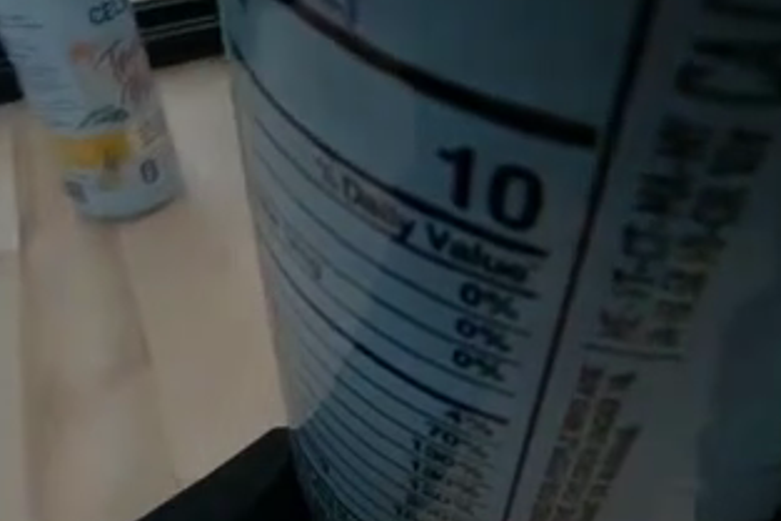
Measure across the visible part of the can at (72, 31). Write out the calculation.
Physical size ≈ 5.6 cm
Edge pixels: (13, 61), (131, 3)
Size in the image = √((131 − 13)² + (61 − 3)²) = 131 px
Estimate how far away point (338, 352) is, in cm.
6.4
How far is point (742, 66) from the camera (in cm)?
4.0
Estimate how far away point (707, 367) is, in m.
0.055
